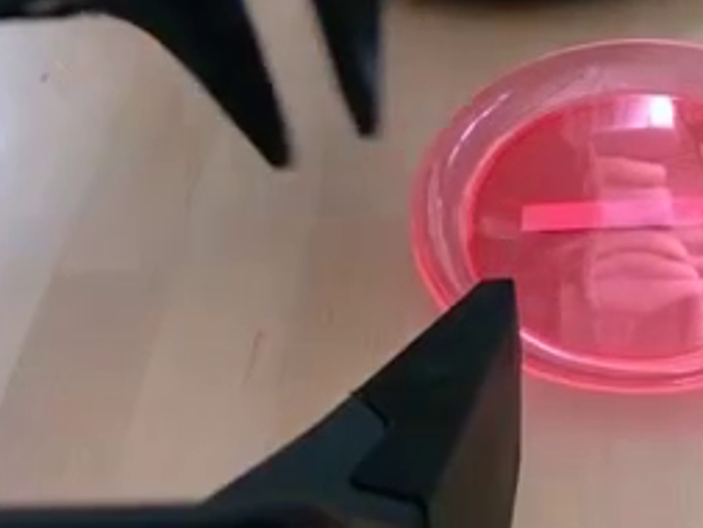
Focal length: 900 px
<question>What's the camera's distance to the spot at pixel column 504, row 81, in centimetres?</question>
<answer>36.5 cm</answer>
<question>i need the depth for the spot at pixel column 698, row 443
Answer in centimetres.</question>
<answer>25.6 cm</answer>
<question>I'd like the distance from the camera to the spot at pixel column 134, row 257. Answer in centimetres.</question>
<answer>35.7 cm</answer>
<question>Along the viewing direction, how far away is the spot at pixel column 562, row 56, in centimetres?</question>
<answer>36.7 cm</answer>
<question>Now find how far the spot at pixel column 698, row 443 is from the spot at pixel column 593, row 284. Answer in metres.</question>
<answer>0.065 m</answer>
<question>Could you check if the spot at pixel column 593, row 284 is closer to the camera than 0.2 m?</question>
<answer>nope</answer>
